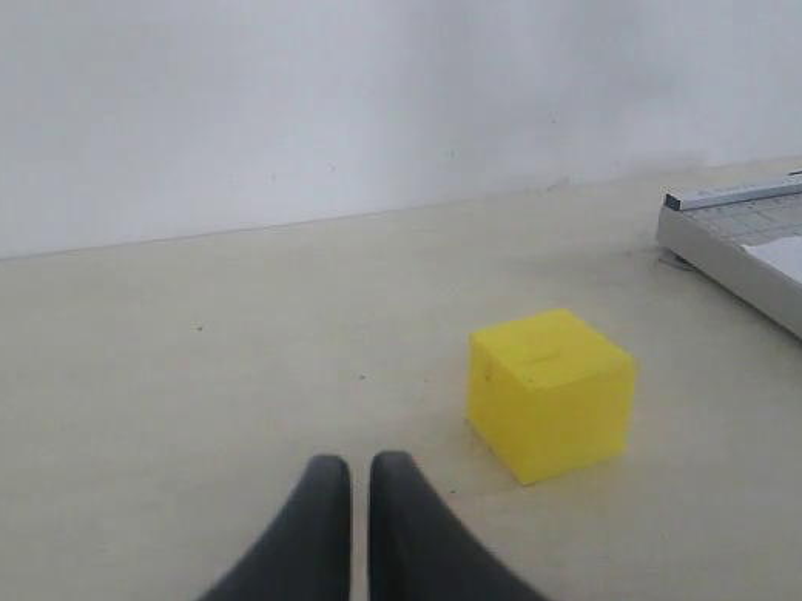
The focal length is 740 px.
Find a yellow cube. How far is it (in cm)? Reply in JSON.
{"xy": [549, 381], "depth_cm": 36.2}
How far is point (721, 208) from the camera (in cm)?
57.6
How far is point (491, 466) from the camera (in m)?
0.40
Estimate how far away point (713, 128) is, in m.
0.73
